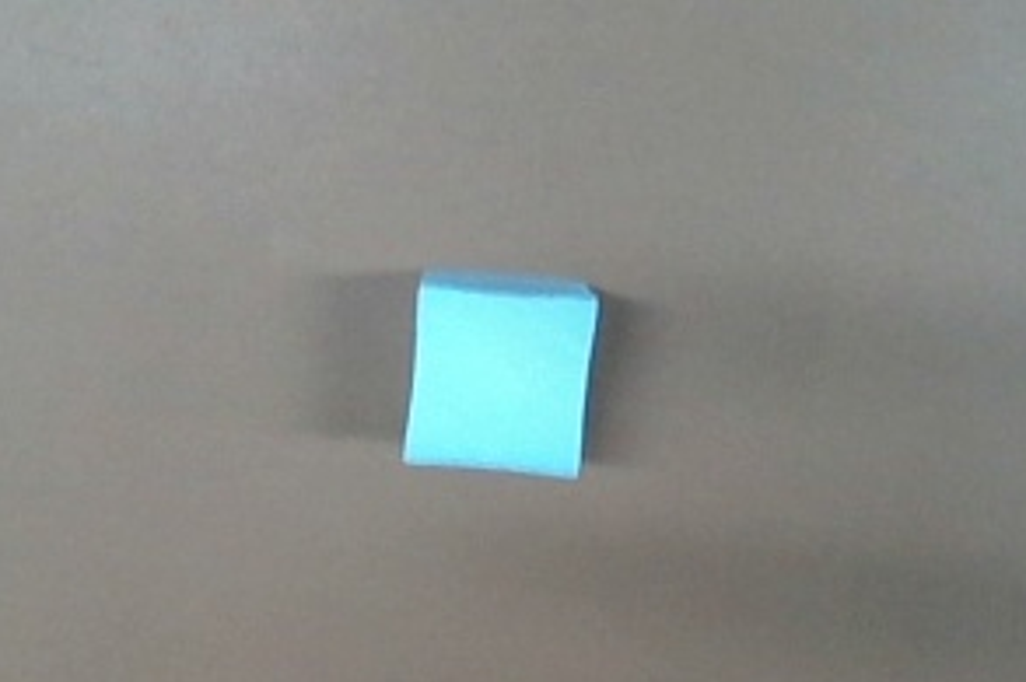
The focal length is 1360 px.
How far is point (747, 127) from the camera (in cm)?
48.7
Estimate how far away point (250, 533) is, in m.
0.53
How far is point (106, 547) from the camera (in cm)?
53.2
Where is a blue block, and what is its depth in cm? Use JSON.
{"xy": [505, 341], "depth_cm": 44.8}
